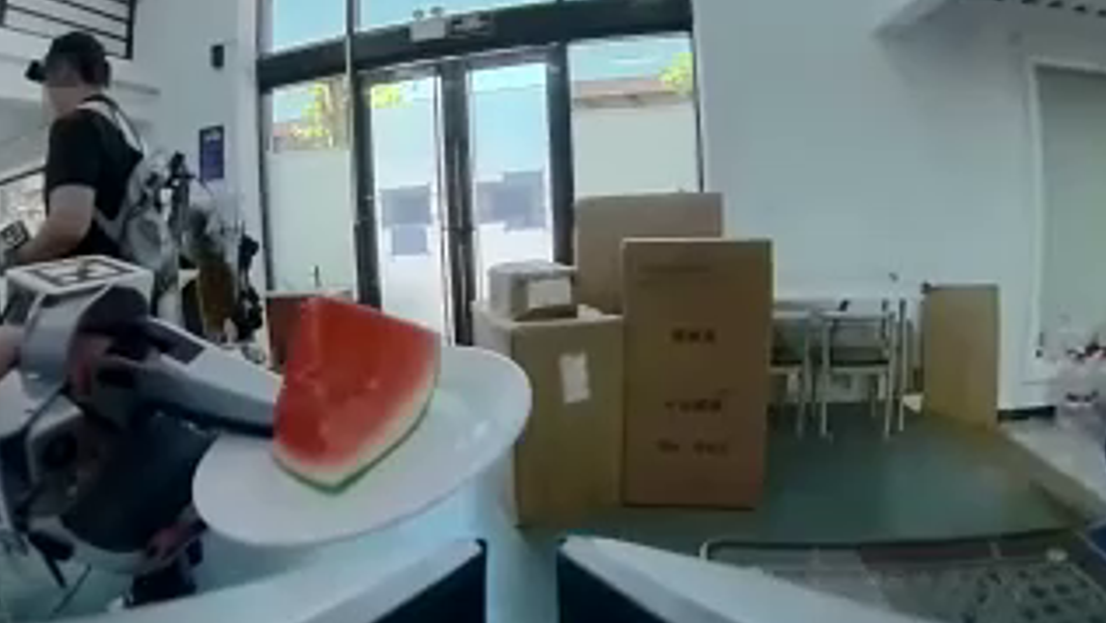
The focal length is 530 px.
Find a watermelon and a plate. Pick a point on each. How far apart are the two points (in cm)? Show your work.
Watermelon: pixel (351, 386), depth ≈ 20.4 cm
Plate: pixel (449, 425), depth ≈ 21.2 cm
Gap across the image ≈ 4.2 cm
Depth gap = 21.2 − 20.4 = 0.8 cm
Total distance = √(gap across the image² + depth gap²) = √(4.2² + 0.8²) = 4.3 cm
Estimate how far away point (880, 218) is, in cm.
307.0
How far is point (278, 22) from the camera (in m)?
4.245
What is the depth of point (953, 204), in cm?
291.5
